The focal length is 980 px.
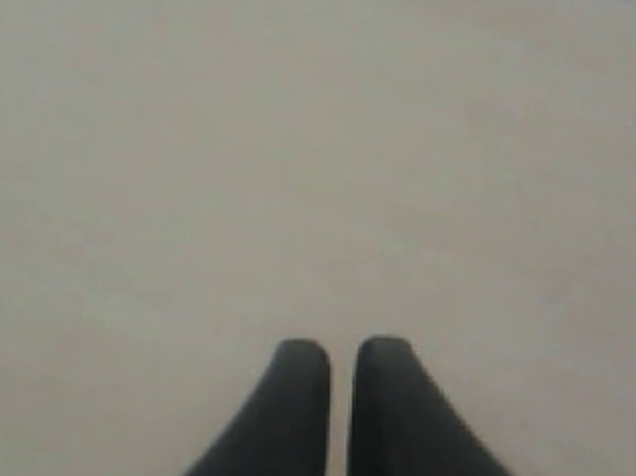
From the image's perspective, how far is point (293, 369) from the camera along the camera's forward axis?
106 millimetres

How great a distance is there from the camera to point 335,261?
1.339ft

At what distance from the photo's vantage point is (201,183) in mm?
441

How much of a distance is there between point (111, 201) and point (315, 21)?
209mm

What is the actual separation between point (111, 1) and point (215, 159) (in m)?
0.165

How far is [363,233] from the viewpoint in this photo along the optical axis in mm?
426

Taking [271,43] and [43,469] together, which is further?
[271,43]

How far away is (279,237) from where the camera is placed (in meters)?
0.417

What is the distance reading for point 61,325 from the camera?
0.365 metres

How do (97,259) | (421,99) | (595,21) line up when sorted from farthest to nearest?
(595,21) → (421,99) → (97,259)

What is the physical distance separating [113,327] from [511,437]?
14.9 cm

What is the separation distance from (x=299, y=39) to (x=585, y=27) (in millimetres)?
192

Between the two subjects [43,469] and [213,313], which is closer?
[43,469]

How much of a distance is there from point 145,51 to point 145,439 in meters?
0.260

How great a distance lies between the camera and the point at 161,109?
484mm

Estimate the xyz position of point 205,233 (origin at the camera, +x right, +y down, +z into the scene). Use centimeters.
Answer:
(-4.7, -0.2, 41.4)

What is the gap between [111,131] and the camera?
46.4 centimetres

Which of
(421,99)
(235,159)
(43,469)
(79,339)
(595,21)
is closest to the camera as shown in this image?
(43,469)

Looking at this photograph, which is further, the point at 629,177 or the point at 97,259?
the point at 629,177

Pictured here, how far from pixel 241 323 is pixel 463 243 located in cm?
11.0

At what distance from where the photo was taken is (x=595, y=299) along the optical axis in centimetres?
40.9

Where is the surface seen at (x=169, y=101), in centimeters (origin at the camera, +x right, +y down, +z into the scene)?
(-7.4, -6.8, 49.0)

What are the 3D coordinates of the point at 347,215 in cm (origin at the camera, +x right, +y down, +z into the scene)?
(1.3, -1.0, 43.4)
